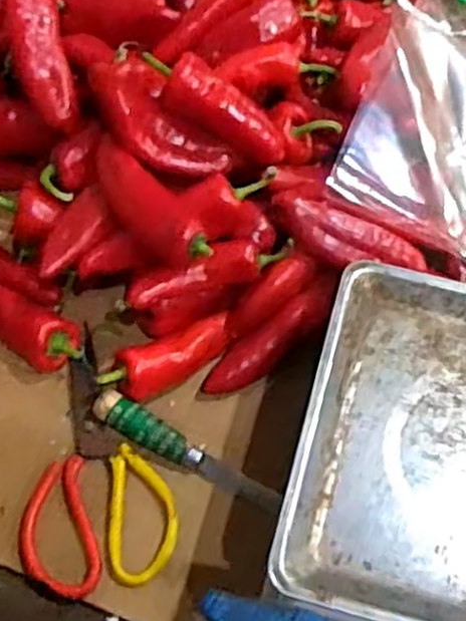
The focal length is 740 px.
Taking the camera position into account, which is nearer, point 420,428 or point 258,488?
point 420,428

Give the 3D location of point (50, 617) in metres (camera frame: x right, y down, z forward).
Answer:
(-0.135, 0.230, 0.561)

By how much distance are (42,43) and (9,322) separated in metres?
0.24

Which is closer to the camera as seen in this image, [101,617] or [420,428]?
[420,428]

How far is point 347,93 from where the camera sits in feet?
2.03

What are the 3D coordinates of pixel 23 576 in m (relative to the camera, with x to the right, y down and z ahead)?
(-0.160, 0.205, 0.578)

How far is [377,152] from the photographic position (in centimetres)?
62.2

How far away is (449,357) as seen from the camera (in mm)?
529

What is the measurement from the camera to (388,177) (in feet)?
2.04

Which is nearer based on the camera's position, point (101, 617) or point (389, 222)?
point (101, 617)

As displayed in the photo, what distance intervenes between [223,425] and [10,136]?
336 millimetres

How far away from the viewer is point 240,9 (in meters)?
0.66

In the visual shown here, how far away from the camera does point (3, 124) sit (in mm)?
689

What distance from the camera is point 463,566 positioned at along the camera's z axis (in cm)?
46.2

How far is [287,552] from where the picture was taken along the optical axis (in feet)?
1.50

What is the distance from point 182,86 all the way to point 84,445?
0.990 feet

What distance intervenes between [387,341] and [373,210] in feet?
0.46

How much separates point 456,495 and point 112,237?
33.2 centimetres

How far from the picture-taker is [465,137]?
645 mm

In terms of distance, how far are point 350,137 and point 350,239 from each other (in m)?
0.09

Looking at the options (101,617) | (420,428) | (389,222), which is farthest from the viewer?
(389,222)

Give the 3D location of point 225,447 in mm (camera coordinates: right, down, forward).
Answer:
(-5, 115, 616)

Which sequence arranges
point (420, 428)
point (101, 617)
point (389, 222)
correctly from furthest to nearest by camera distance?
point (389, 222) > point (101, 617) > point (420, 428)
